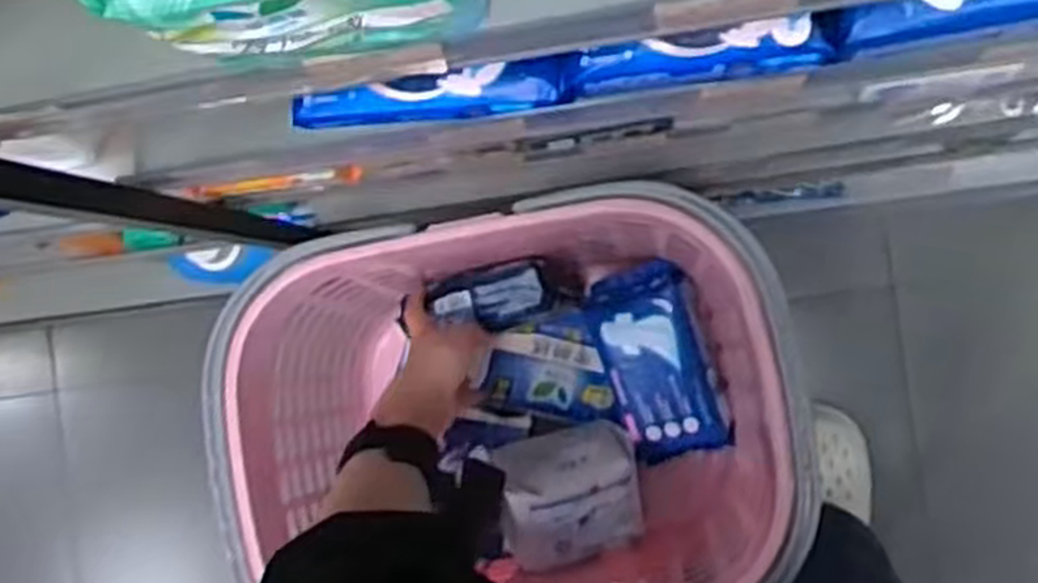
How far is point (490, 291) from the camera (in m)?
0.82
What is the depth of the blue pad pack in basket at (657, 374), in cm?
87.4
